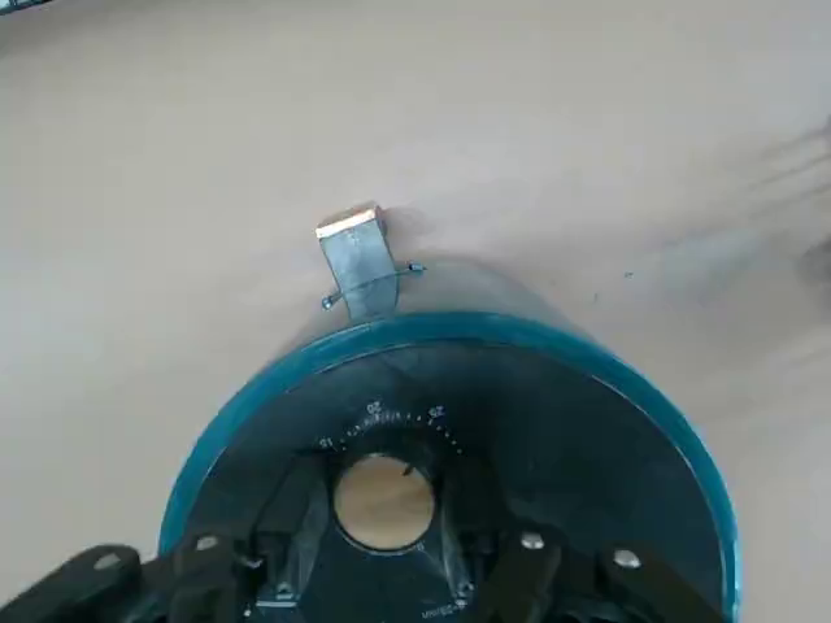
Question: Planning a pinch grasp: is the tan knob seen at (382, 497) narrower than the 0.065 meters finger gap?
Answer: yes

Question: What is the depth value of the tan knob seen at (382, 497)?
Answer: 5.8 inches

